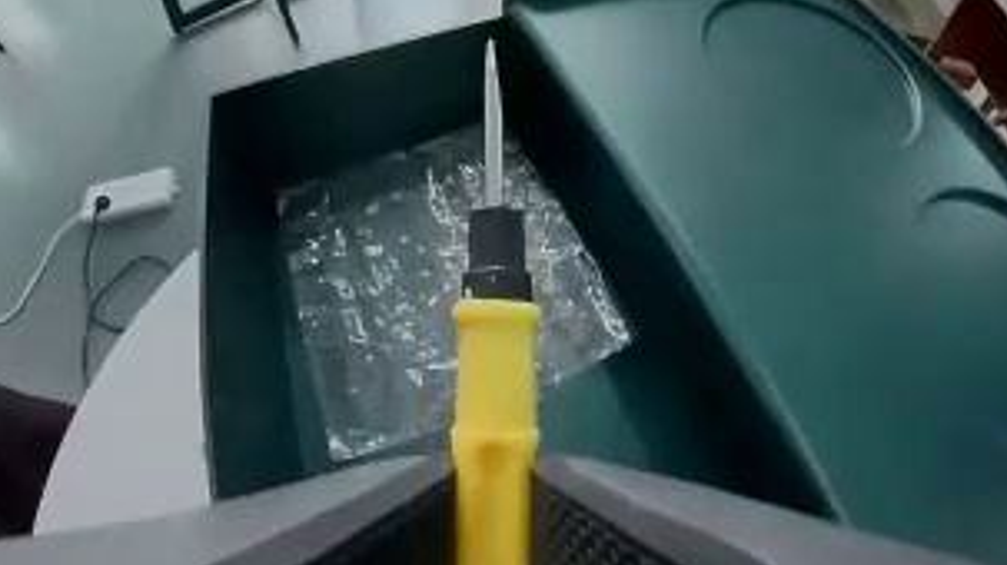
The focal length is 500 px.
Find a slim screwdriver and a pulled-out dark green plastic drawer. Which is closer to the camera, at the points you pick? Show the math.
Slim screwdriver: at (486, 440), depth ≈ 9.4 cm
Pulled-out dark green plastic drawer: at (237, 274), depth ≈ 15.2 cm
Comparison: 9.4 < 15.2
Closer: slim screwdriver
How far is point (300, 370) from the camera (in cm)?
16.6
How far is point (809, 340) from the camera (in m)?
0.108
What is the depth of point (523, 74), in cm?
18.1
